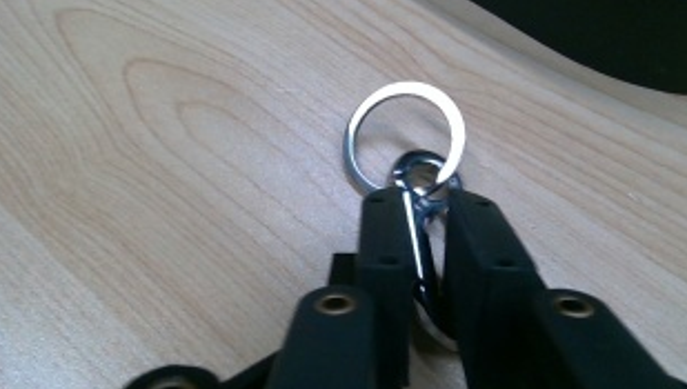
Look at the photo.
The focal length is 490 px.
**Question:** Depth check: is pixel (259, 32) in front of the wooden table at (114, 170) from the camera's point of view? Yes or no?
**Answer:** No

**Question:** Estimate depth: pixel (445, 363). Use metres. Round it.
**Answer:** 0.10m or so.

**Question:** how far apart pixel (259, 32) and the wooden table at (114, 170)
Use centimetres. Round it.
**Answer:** Around 6cm, point to point.

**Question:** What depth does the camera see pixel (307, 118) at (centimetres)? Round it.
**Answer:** Depth: 13cm.

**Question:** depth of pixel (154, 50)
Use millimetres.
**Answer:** Approximately 142mm.

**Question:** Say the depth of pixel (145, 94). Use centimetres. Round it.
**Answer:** Around 13cm.

